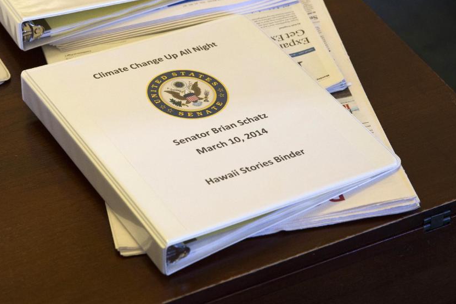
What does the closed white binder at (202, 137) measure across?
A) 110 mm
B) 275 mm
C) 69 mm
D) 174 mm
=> B
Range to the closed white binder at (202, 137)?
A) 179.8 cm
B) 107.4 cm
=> B
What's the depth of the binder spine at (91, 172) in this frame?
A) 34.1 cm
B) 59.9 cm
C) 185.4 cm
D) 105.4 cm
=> D
